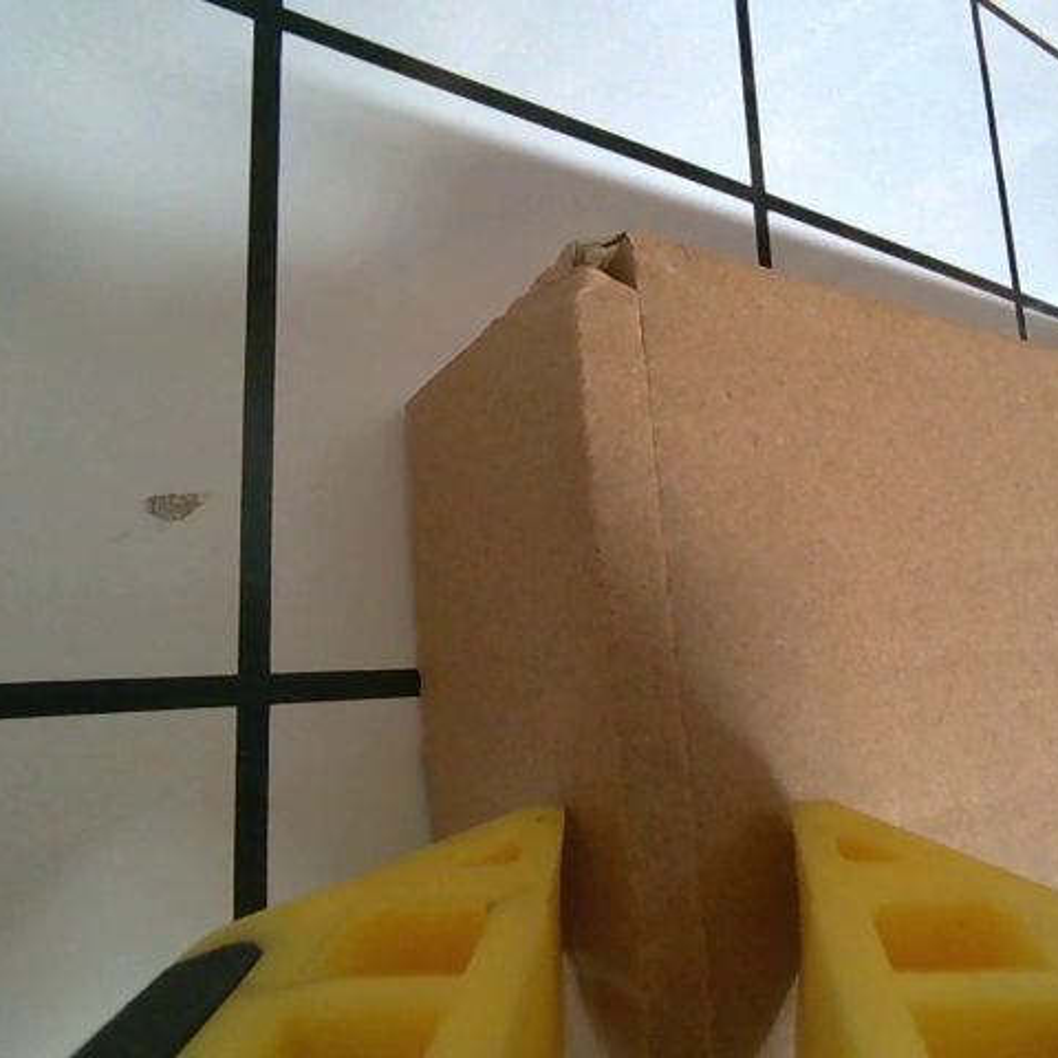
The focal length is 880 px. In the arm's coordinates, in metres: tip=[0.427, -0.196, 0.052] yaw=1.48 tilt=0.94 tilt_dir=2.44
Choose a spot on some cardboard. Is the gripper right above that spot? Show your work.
Cardboard: at (768, 538)
Going straight down, the gripper lands at: (672, 851)
Offset right in the image ≈ 0.006 m
Offset up in the image ≈ 0.034 m
Image right, in the arm's axes = (cos(yaw), sin(yaw)) = (cos(1.48), sin(1.48)) = (0.091, 0.996)
Image up, in the arm's axes = (-sin(yaw), cos(yaw)) = (-0.996, 0.091)
Move = offset right × image right + offset up × image up = 0.006 × (0.091, 0.996) + 0.034 × (-0.996, 0.091) = (-0.033, 0.009) m
New position = tip + move = (0.427, -0.196) + (-0.033, 0.009) = (0.394, -0.187) m
Length of the move = √((-0.033)² + 0.009²) = 0.034 m
Lined up (within 0.02 m)? 0.034 ≥ 0.02, so no
